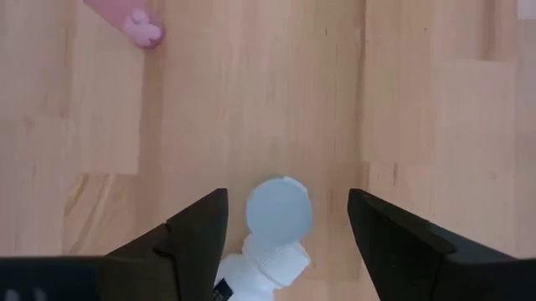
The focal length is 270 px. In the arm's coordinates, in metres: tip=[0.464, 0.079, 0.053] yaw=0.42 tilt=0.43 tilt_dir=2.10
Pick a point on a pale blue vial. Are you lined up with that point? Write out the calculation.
Pale blue vial: pixel (278, 210)
Spot straight below the gripper: (291, 199)
Offset right in the image ≈ -0.005 m
Offset up in the image ≈ -0.004 m
Image right, in the arm's axes = (cos(yaw), sin(yaw)) = (cos(0.42), sin(0.42)) = (0.913, 0.408)
Image up, in the arm's axes = (-sin(yaw), cos(yaw)) = (-0.408, 0.913)
Move = offset right * image right + offset up * image up = -0.005 * (0.913, 0.408) + (-0.004) * (-0.408, 0.913) = (-0.003, -0.006) m
Target = tip + move = (0.464, 0.079) + (-0.003, -0.006) = (0.461, 0.073) m
Length of the move = sqrt((-0.003)^2 + (-0.006)^2) = 0.007 m
Lined up (within 0.02 m)? 0.007 < 0.02, so yes
